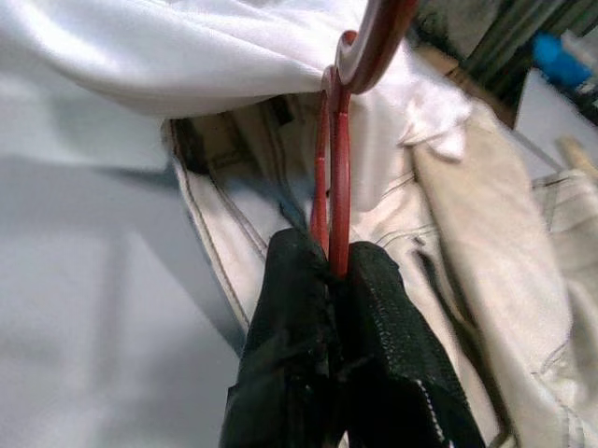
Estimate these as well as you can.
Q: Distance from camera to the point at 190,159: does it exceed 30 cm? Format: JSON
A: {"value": false}
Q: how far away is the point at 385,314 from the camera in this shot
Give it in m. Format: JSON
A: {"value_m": 0.066}
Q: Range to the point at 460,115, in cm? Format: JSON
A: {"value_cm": 39.4}
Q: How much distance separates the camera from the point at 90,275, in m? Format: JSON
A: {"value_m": 0.165}
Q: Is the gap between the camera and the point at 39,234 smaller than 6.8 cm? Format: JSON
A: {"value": false}
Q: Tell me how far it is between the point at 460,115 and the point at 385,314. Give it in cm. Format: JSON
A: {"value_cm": 38.3}
